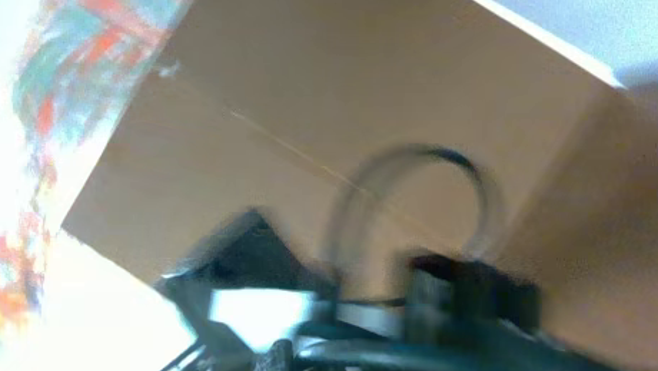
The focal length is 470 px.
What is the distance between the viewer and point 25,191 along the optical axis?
2435 mm

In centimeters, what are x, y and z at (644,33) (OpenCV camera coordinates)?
(45.0, -21.7, 68.2)

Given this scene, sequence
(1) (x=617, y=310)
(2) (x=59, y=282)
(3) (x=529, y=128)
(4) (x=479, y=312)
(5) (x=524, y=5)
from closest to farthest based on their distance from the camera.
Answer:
(4) (x=479, y=312)
(1) (x=617, y=310)
(5) (x=524, y=5)
(3) (x=529, y=128)
(2) (x=59, y=282)

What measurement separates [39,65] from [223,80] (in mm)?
2027

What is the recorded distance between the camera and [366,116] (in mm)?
873

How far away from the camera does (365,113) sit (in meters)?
0.872

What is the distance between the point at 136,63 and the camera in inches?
92.61

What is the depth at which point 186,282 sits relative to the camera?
21.7 centimetres

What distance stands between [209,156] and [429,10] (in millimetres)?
489

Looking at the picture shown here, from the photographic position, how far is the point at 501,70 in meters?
0.858

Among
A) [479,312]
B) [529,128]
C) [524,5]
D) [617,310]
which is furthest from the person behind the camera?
[529,128]

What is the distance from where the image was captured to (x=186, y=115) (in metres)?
0.885

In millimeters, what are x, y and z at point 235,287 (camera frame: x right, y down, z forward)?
(-43, 47, 211)

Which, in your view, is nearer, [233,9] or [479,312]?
[479,312]

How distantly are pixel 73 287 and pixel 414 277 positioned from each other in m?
2.760

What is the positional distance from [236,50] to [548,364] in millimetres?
828

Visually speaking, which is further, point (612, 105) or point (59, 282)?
point (59, 282)

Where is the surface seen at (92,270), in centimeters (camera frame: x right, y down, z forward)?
(-129.5, 46.2, 246.8)

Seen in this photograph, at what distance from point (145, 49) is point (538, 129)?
2070mm

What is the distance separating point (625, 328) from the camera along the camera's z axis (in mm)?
502

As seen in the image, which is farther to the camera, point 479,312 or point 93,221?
point 93,221

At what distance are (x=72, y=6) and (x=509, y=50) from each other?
7.551 feet

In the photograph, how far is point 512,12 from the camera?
0.835 metres
